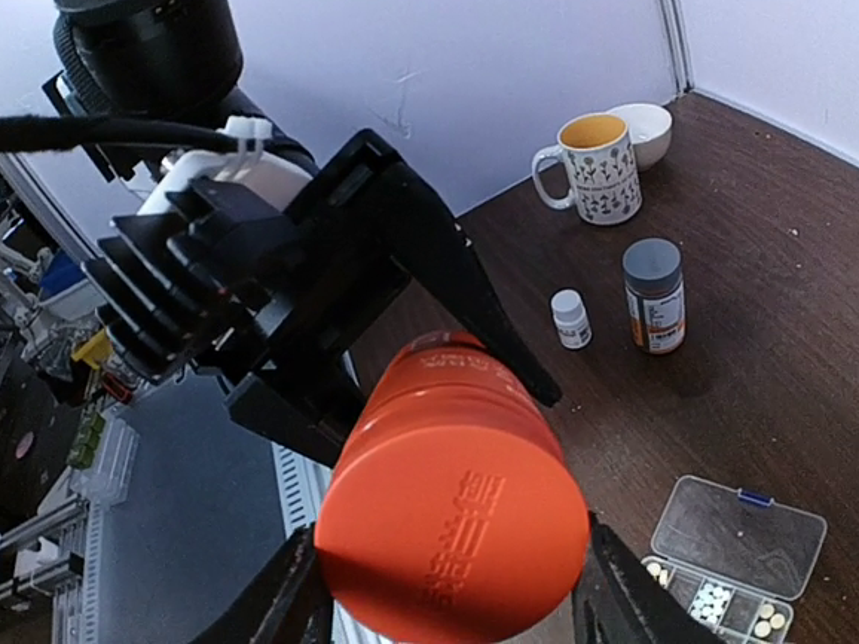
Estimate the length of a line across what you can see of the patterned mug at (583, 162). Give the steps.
True size: about 13.3 cm
Edges: (577, 118), (592, 223)
Size in pixels = sqrt((592 - 577)^2 + (223 - 118)^2) = 106 px
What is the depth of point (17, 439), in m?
2.45
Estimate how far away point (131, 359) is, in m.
0.07
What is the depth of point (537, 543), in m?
0.08
